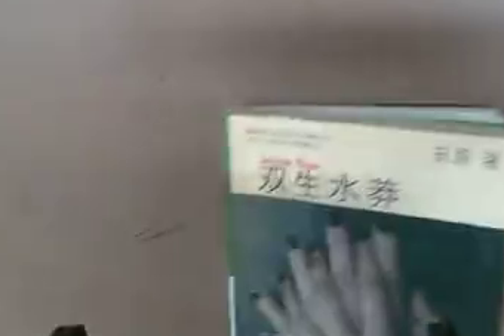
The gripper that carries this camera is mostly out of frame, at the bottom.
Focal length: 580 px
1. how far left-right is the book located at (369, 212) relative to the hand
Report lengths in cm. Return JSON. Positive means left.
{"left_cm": -5.2}
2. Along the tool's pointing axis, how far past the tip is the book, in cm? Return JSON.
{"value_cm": 17.7}
